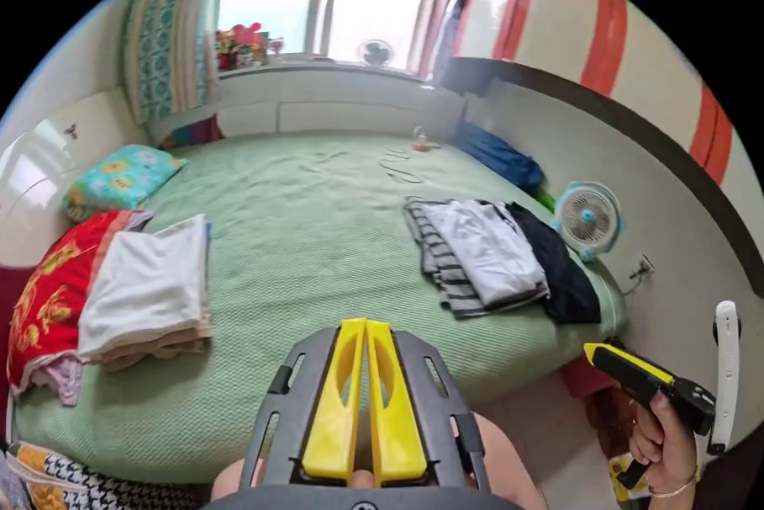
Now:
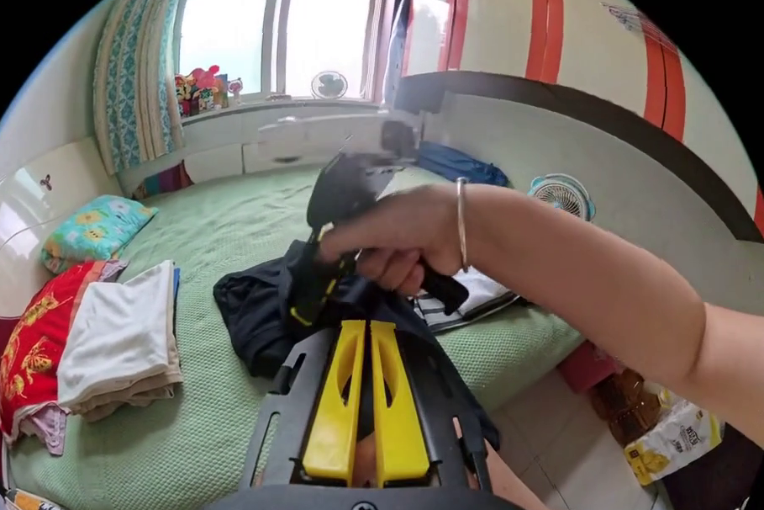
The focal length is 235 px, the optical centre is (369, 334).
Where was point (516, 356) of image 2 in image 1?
[527, 352]
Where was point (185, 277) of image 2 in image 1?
[216, 232]
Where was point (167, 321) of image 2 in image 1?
[200, 276]
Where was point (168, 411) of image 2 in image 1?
[195, 364]
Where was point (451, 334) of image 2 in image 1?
[472, 321]
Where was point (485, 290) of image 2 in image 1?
[509, 285]
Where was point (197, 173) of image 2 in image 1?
[229, 128]
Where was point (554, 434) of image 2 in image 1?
[546, 433]
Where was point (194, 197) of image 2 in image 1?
[225, 151]
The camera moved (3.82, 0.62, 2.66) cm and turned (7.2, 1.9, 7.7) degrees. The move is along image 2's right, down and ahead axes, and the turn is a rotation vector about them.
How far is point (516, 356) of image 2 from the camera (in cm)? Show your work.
In image 1: (527, 352)
Lens distortion: too large to triangulate
Estimated depth ≈ 47.3 cm
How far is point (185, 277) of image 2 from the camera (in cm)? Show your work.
In image 1: (216, 232)
Lens distortion: too large to triangulate
Estimated depth ≈ 54.0 cm
